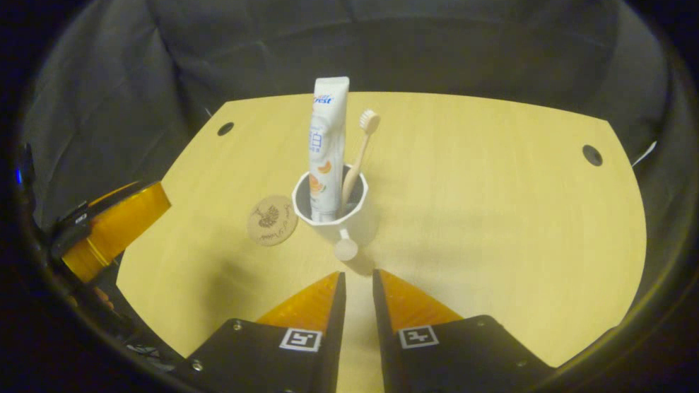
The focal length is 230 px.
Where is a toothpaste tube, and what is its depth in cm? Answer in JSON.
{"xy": [327, 137], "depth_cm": 17.9}
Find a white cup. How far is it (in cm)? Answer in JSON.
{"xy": [361, 215], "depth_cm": 20.2}
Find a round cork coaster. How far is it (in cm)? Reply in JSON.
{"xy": [272, 220], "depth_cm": 32.0}
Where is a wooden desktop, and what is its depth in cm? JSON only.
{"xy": [506, 207], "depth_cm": 25.0}
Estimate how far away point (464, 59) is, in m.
0.354
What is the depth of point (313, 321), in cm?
8.5
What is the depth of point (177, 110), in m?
0.738
